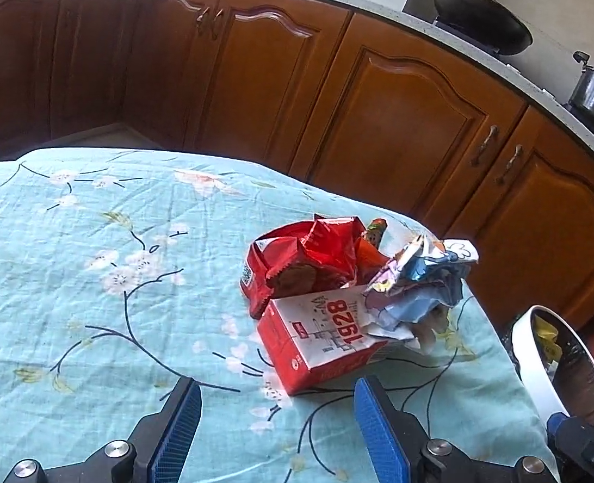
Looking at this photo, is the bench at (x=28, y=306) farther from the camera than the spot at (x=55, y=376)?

yes

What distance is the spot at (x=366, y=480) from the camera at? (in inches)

6.3 inches

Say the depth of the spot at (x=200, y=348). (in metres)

0.197 metres

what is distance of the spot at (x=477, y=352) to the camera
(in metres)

0.278 metres

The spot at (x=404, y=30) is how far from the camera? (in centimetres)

63.2 centimetres

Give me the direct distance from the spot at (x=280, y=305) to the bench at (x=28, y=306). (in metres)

0.168 metres

